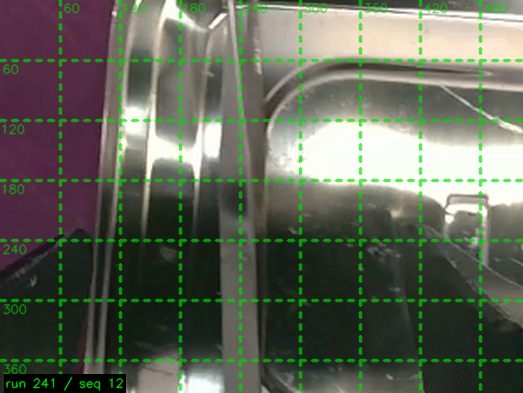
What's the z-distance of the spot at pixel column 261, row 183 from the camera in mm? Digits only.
170
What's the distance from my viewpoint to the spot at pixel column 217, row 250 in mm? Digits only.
170
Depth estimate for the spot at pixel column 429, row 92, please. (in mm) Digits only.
167
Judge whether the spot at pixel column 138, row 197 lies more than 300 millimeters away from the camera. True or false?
False
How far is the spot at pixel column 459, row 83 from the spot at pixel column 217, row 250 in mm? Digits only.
75
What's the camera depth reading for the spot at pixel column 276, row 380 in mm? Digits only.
173
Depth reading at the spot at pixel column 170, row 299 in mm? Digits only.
171
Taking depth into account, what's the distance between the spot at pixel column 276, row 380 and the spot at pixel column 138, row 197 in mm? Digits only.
58
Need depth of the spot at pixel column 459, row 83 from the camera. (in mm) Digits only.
166
